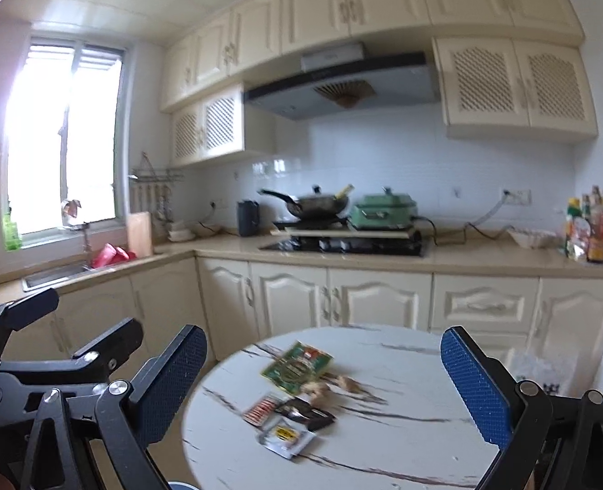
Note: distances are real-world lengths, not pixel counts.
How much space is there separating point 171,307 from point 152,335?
191mm

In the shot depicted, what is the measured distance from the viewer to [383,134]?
146.7cm

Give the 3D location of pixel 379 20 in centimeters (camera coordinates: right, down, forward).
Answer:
(33.6, -103.8, 94.3)

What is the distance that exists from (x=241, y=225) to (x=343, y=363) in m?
1.451

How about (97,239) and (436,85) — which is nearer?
(436,85)

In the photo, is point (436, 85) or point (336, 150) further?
point (336, 150)

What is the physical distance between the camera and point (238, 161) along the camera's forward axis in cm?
195.2

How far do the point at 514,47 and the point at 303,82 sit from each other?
1037mm

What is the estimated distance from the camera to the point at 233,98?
62.05 inches

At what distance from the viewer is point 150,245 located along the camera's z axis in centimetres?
139.5

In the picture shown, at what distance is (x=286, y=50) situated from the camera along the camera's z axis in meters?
1.205

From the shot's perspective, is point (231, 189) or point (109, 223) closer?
point (109, 223)

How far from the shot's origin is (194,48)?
5.106ft

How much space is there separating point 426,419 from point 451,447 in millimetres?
72

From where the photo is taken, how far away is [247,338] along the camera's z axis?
1.442m

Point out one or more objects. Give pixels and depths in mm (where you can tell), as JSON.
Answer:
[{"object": "wok", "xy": [320, 204], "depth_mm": 1305}, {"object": "green pot", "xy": [384, 213], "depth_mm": 1066}, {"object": "round white marble table", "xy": [416, 445], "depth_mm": 296}, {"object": "green packet", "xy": [297, 362], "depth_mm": 519}, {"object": "sink", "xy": [59, 272]}]

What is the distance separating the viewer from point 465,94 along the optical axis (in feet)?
3.047

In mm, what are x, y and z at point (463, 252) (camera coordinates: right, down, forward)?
(673, 31, 1026)
